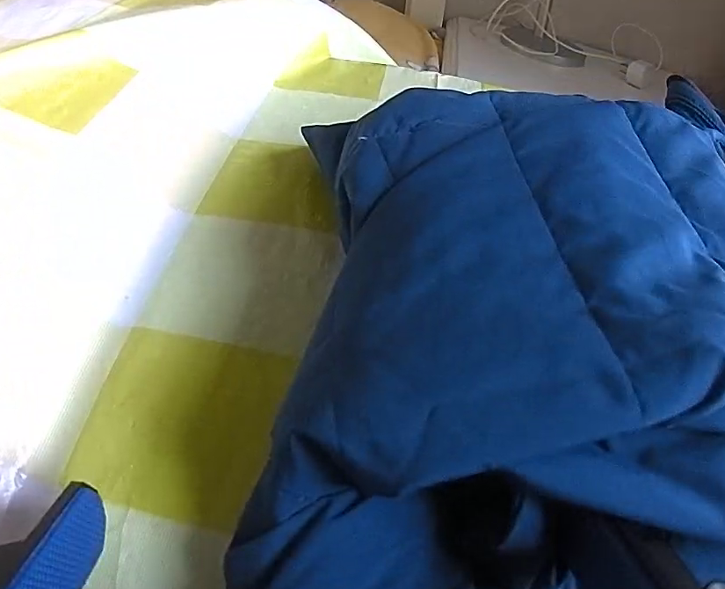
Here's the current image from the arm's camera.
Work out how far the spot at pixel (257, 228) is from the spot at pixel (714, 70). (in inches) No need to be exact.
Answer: About 45 inches
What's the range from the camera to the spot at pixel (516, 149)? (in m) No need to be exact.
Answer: About 0.15 meters
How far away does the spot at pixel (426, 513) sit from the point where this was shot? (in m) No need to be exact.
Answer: About 0.11 meters
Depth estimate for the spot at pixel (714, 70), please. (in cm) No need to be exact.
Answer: About 89 centimeters
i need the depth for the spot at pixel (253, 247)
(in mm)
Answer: About 195 millimeters
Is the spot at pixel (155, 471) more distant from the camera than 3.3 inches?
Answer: Yes
